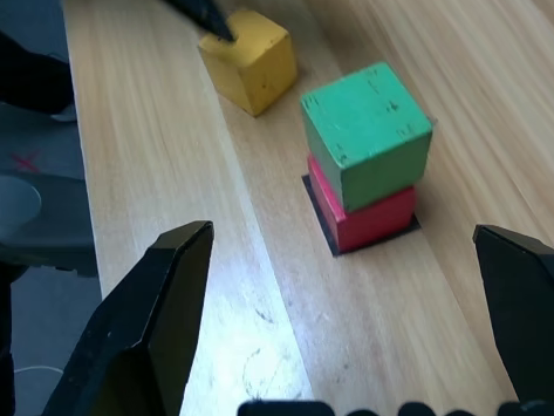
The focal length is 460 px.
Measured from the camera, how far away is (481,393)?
197mm

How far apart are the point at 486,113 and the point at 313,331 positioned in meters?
0.162

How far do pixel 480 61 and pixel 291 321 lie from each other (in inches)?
7.84

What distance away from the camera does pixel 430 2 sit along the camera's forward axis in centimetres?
31.2

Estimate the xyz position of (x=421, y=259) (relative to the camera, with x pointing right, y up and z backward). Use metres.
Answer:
(0.073, -0.026, -0.231)

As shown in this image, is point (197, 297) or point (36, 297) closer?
point (197, 297)

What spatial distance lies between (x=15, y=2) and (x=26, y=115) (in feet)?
1.441

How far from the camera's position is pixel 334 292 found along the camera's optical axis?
0.755 ft

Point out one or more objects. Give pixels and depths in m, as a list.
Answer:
- red block (373, 216): 0.214 m
- green block (369, 133): 0.179 m

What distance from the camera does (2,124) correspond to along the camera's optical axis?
4.337 feet

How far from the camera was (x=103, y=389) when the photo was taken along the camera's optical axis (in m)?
0.073

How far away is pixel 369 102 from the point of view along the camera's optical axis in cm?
18.6

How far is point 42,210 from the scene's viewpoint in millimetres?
448

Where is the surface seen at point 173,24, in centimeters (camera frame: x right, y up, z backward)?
(-7.4, 13.2, -33.8)

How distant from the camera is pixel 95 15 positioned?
0.353 metres

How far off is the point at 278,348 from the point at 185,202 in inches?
3.92

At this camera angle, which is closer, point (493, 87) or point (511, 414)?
point (511, 414)

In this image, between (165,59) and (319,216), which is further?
(165,59)
